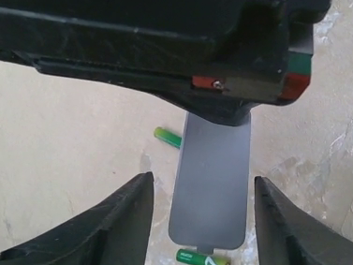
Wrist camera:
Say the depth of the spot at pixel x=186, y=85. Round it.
Approximately 7 centimetres.

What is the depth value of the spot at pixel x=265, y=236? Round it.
11 centimetres or so.

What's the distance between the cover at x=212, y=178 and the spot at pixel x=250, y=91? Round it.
8 centimetres or so.

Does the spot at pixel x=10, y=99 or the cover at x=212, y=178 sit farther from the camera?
Farther: the spot at pixel x=10, y=99

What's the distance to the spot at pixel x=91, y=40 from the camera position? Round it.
Depth: 5 centimetres.

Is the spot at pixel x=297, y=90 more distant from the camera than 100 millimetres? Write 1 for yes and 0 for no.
0

